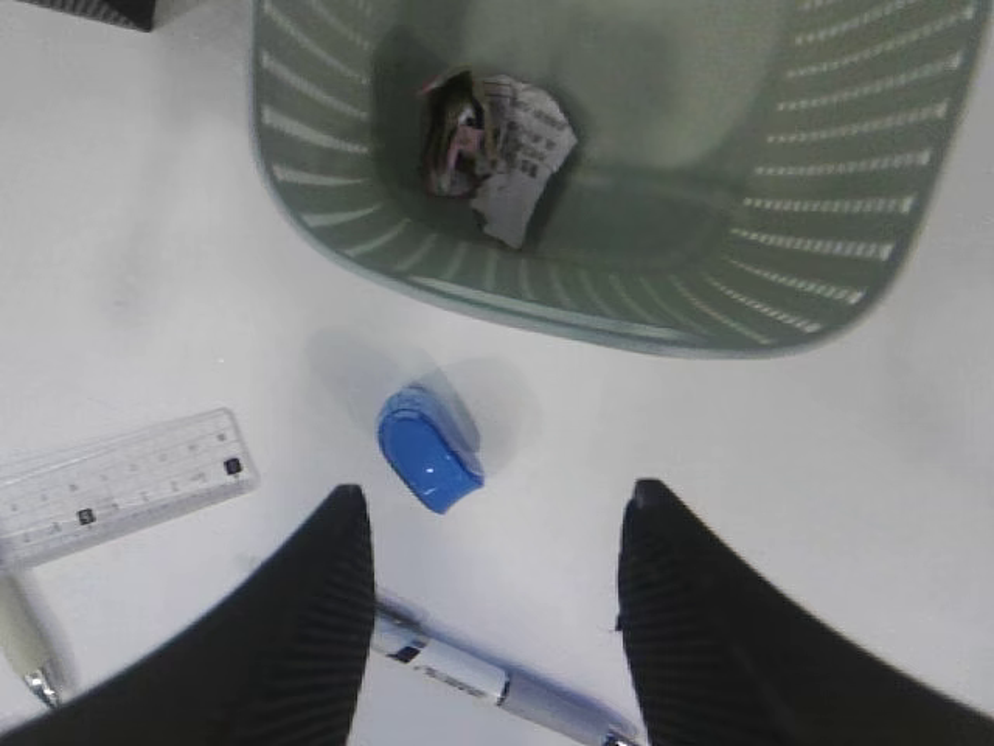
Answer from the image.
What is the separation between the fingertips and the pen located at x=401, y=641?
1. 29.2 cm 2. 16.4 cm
2
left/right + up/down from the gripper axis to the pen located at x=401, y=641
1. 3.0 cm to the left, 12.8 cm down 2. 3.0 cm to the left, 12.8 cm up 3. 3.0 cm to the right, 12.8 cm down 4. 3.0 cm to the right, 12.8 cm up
1
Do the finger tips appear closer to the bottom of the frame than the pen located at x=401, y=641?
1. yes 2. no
2
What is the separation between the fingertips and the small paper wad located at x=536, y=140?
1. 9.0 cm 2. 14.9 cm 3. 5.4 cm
2
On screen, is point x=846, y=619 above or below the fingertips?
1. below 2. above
1
